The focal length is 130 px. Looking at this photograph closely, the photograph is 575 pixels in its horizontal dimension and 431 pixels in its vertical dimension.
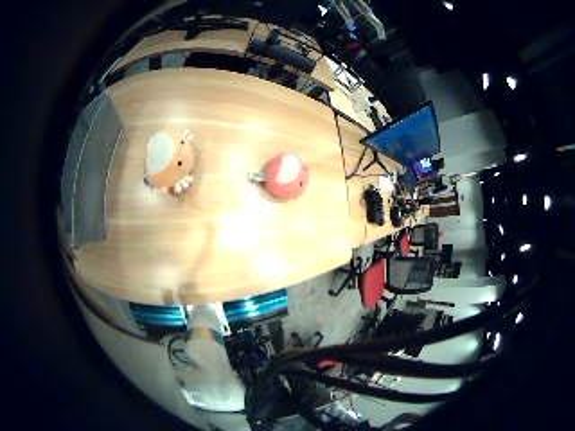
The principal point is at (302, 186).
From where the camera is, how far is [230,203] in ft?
1.060

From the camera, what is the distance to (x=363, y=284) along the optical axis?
3.261ft

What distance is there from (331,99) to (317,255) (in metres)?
0.859

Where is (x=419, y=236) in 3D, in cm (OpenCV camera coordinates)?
(277.2, 89.6, 238.2)

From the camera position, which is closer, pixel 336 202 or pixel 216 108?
pixel 216 108

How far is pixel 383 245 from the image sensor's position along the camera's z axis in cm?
203.5

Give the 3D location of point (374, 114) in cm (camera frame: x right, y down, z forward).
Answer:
(70.0, -77.6, 102.9)

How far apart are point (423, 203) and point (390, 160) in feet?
3.286

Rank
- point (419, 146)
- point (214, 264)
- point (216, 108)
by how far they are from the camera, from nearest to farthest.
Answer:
point (214, 264) < point (216, 108) < point (419, 146)

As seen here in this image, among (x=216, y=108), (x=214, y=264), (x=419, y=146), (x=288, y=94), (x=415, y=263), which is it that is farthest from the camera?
(x=415, y=263)

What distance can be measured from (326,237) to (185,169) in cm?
46.4

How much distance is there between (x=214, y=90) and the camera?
320 mm

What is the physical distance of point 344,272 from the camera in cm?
140.1

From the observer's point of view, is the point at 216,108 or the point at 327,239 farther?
the point at 327,239

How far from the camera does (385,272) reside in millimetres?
1227

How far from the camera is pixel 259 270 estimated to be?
333mm

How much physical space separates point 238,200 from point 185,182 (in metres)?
0.136

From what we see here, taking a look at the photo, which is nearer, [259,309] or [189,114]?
[189,114]

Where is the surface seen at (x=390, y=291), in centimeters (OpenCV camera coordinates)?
(102.2, 105.7, 111.9)

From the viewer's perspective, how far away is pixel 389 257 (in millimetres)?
1024

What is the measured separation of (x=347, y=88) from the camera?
0.871m

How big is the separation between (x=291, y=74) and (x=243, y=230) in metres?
1.164

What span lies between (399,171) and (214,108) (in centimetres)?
156.7
